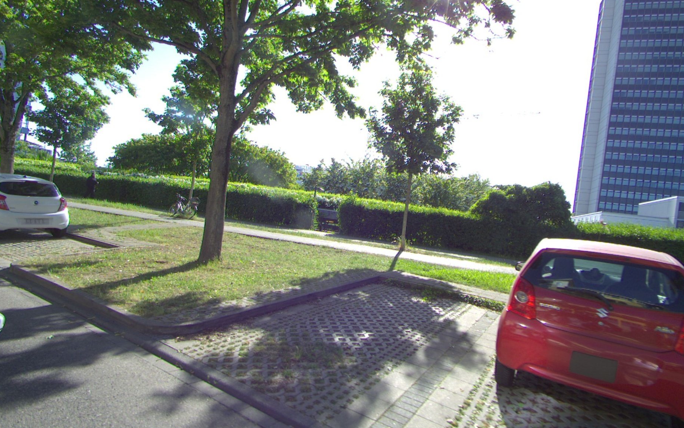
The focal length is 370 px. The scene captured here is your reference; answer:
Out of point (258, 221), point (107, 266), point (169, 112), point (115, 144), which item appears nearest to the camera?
point (107, 266)

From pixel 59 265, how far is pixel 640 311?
807cm

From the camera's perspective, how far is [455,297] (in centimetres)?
702

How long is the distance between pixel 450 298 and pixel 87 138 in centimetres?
2218

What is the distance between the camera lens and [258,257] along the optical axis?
908cm

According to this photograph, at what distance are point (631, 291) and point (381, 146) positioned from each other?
9193mm

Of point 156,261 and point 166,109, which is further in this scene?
point 166,109

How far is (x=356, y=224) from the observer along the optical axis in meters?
17.6

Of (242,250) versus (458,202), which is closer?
(242,250)

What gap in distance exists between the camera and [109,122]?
15.9 meters

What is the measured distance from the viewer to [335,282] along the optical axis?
7.08m

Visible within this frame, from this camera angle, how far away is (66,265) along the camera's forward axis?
6433 mm

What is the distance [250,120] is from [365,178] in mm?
25457

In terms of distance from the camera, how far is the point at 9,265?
642 cm

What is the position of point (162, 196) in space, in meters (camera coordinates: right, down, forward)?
(-10.77, -0.99, 22.24)

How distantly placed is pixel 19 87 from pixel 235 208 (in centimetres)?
982

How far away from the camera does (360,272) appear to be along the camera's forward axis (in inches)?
332

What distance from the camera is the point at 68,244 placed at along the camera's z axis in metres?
8.99

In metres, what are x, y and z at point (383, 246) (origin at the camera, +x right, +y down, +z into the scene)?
(1.50, 1.13, 13.31)

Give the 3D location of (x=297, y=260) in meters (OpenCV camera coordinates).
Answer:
(-1.10, 1.12, 9.18)

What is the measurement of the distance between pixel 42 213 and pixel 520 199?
54.7 ft

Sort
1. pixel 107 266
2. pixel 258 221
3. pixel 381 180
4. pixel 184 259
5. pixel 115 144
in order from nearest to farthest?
1. pixel 107 266
2. pixel 184 259
3. pixel 258 221
4. pixel 381 180
5. pixel 115 144

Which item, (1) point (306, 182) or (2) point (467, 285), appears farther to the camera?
(1) point (306, 182)
